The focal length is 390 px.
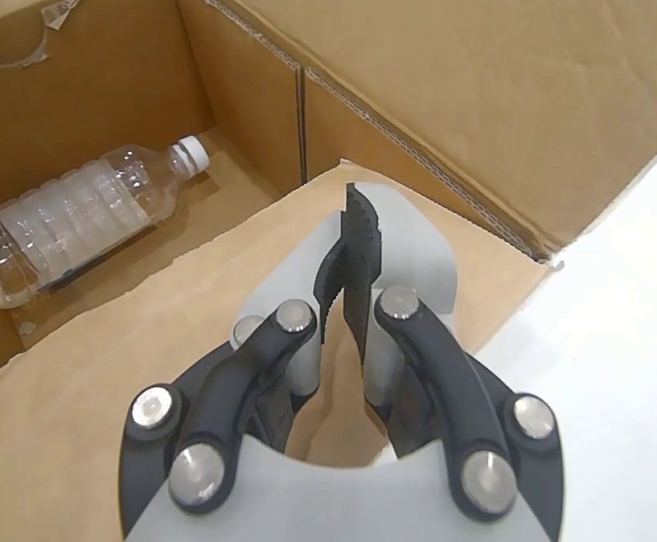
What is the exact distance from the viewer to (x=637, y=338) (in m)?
0.289

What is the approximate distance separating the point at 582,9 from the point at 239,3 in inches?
7.27

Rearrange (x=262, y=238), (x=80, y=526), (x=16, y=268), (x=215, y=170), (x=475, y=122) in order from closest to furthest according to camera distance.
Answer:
(x=80, y=526), (x=475, y=122), (x=262, y=238), (x=16, y=268), (x=215, y=170)

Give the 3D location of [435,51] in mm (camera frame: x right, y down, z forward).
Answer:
(44, -92, 149)

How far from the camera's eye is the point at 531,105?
0.132 metres

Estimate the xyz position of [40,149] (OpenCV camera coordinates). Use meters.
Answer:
(-0.212, -0.088, 0.282)

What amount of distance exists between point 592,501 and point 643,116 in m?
0.250

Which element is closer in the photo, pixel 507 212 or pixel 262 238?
pixel 507 212

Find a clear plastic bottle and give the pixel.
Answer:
(68, 223)

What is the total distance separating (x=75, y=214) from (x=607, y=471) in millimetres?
410

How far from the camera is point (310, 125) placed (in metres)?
0.222

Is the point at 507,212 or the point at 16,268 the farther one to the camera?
the point at 16,268

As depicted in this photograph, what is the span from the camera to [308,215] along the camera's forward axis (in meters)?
0.185

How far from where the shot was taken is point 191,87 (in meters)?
0.326

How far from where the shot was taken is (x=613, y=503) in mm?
248

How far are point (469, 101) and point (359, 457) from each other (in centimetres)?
13.5

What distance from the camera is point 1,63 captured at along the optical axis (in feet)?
0.745

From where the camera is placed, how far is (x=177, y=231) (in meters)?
0.327
